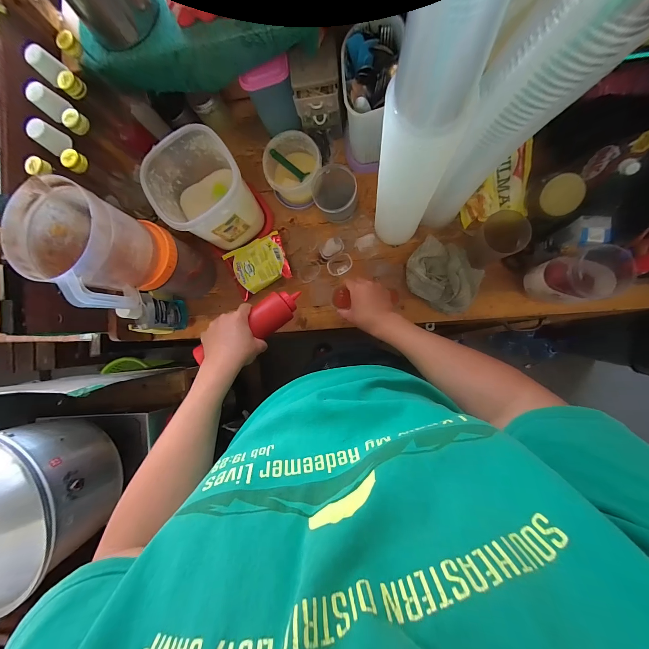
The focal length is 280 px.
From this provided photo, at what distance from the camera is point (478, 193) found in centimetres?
56.7

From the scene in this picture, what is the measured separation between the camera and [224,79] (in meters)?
0.538

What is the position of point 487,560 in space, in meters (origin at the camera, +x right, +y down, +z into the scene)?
(0.088, 0.128, 0.152)

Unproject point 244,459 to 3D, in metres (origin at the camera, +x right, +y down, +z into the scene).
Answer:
(-0.077, 0.130, 0.271)

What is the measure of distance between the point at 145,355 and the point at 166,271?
1401mm

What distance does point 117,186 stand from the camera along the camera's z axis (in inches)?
21.03

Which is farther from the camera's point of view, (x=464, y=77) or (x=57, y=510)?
(x=57, y=510)

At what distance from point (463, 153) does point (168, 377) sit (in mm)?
862

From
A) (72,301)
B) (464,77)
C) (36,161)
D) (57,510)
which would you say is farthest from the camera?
(57,510)

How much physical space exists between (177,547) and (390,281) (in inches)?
21.21

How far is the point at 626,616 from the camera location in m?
0.125

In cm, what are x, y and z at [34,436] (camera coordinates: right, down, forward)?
(-57.0, 22.0, 55.3)

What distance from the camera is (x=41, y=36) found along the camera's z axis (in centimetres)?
48.1

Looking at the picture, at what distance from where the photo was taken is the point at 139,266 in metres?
0.462

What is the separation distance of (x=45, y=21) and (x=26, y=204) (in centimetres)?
35.4

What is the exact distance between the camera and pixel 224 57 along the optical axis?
1.614 ft

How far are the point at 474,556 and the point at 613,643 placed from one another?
55 millimetres

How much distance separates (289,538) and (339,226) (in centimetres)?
57.3

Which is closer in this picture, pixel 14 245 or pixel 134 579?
pixel 134 579

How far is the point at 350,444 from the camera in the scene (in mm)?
279

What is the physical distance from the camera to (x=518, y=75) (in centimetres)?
28.2

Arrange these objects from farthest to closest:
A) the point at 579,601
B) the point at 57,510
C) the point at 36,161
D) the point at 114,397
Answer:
the point at 114,397
the point at 57,510
the point at 36,161
the point at 579,601

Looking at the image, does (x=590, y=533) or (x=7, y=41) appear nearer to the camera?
(x=590, y=533)
